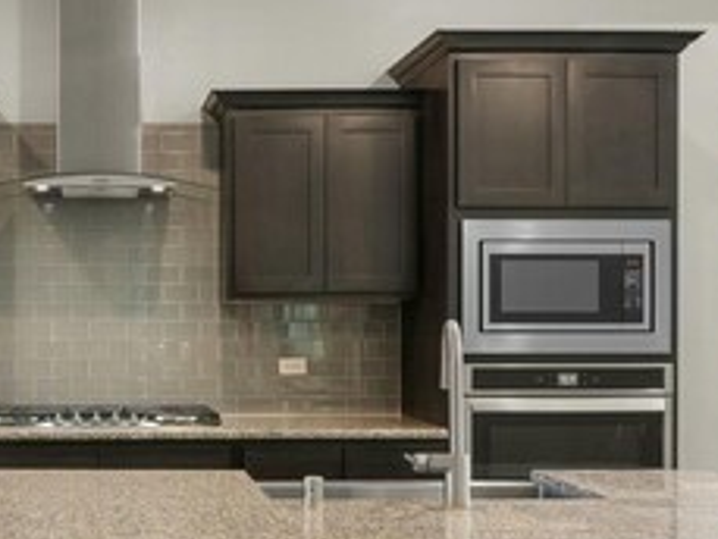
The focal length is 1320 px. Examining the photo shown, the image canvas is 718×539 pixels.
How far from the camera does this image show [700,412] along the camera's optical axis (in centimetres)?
587

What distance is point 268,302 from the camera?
216 inches

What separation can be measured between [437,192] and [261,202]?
0.67 metres

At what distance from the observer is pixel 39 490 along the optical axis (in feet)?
9.28

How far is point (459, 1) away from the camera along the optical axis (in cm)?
580

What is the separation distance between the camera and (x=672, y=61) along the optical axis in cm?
522

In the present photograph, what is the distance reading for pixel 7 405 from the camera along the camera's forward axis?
531cm

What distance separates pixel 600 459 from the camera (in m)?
5.00

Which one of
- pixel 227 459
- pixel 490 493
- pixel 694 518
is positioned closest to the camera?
pixel 694 518

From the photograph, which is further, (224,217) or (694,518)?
(224,217)

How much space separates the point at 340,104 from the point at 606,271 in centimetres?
118

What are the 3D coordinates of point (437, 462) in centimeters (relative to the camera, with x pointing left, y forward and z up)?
(-16, 284, -41)

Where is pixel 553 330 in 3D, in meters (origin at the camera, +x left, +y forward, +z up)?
(-0.69, 5.02, -0.23)

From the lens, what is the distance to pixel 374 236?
5.29 meters

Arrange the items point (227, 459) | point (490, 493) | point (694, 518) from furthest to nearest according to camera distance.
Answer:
point (227, 459)
point (490, 493)
point (694, 518)

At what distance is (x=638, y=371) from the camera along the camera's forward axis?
509 centimetres

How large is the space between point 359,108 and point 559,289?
1.04 m

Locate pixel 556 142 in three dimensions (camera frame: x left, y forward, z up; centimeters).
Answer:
(-70, 509, 46)

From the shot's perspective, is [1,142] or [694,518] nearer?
[694,518]

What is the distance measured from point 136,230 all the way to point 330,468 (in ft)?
4.46

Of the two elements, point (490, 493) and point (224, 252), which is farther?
point (224, 252)

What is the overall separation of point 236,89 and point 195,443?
1513mm

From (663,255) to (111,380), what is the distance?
2202 mm
